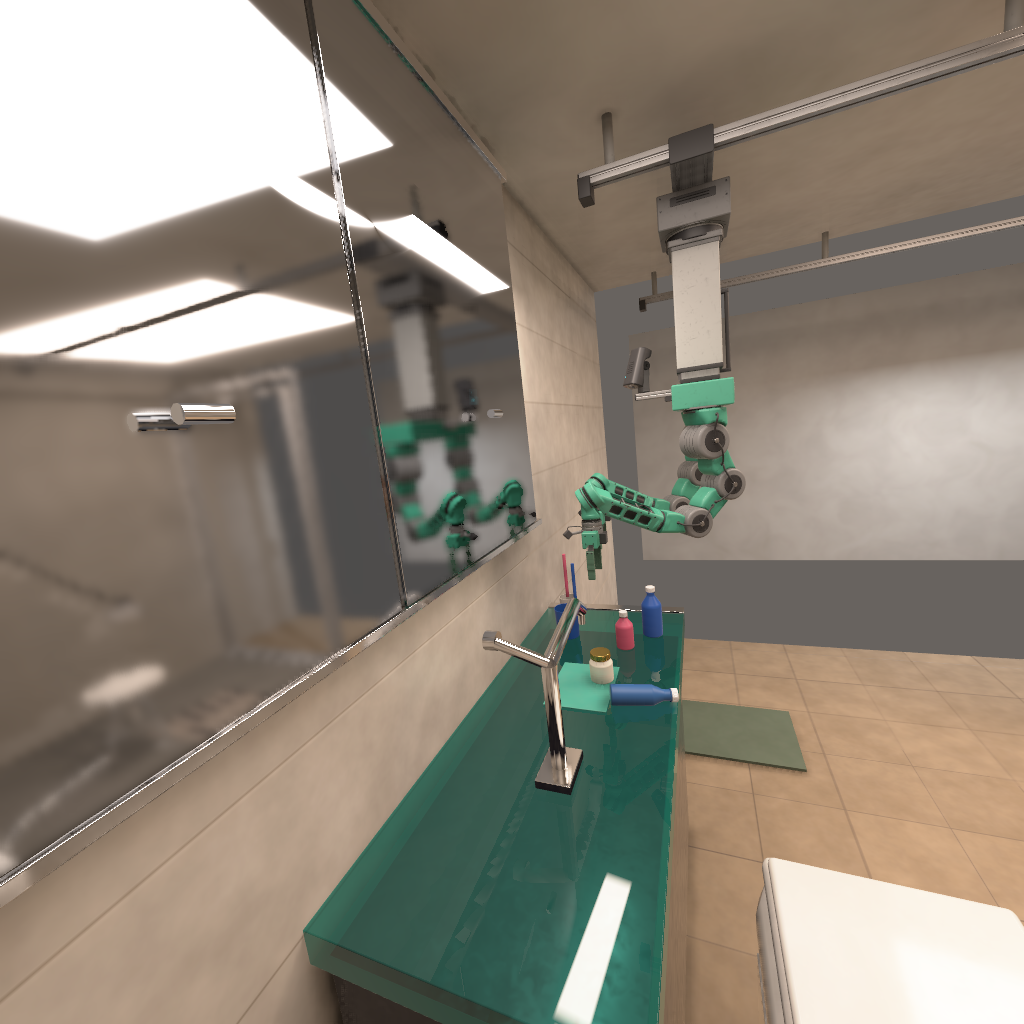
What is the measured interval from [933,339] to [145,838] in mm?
5940

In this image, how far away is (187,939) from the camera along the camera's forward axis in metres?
0.590

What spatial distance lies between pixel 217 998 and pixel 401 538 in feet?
2.323

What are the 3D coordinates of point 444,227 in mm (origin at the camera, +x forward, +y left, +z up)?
(1150, 171, 719)

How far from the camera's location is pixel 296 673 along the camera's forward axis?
68.2 centimetres

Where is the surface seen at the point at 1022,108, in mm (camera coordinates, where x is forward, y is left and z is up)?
(1601, -1797, 1420)

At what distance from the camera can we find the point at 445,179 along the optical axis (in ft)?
3.821

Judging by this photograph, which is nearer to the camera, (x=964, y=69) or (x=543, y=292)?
(x=964, y=69)

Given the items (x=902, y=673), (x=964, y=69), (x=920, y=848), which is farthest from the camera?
(x=902, y=673)

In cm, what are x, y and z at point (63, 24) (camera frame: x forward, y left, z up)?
(45.5, 44.9, 48.8)

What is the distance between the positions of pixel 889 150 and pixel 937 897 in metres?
2.441

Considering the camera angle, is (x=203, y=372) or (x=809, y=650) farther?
(x=809, y=650)

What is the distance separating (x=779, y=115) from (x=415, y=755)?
190.1cm

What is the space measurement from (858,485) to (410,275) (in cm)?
516.5

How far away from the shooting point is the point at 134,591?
0.492 metres

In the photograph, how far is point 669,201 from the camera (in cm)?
150.5

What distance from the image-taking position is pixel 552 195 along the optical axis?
1829mm

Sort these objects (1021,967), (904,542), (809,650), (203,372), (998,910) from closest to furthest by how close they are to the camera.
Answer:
(203,372)
(1021,967)
(998,910)
(809,650)
(904,542)

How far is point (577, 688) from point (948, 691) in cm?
258.0

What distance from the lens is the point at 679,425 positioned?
5085 mm

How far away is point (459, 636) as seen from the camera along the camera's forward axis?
1273mm

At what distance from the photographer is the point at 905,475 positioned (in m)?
4.426

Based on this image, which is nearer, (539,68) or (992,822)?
(539,68)
